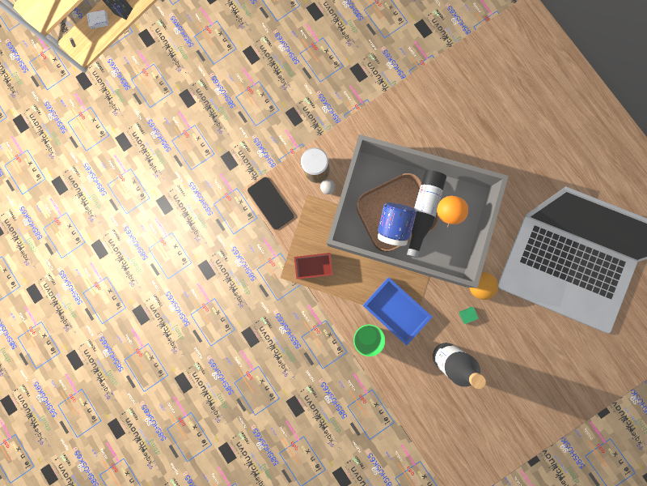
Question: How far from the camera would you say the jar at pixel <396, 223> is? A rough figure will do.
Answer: Roughly 1.1 m from the viewpoint.

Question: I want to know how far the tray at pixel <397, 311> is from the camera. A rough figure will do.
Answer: Roughly 1.3 m from the viewpoint.

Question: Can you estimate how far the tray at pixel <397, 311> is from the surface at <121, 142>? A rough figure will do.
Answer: Best guess: 1.8 m.

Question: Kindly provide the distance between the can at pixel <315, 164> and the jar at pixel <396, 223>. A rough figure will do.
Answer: It's about 0.3 m.

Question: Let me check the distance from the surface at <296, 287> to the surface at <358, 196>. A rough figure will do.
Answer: Around 1.0 m, point to point.

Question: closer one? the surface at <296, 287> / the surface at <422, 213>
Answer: The nearer one is the surface at <422, 213>.

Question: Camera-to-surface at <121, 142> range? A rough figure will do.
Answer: Around 2.3 m.

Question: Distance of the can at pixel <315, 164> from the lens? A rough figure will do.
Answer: Approximately 1.2 m.

